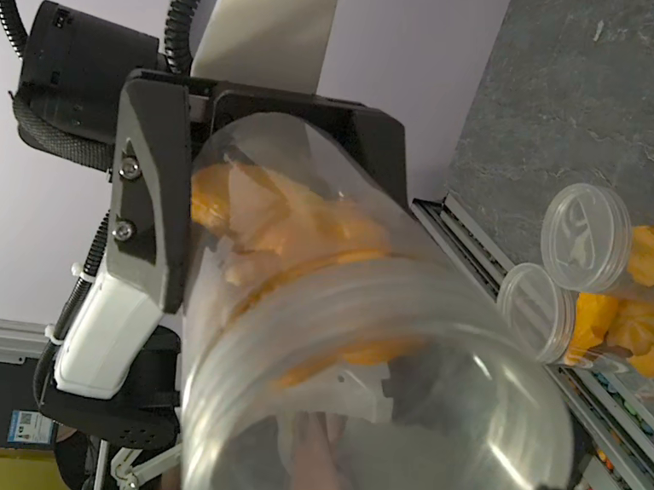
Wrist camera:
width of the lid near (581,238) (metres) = 0.06
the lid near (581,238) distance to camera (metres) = 0.36
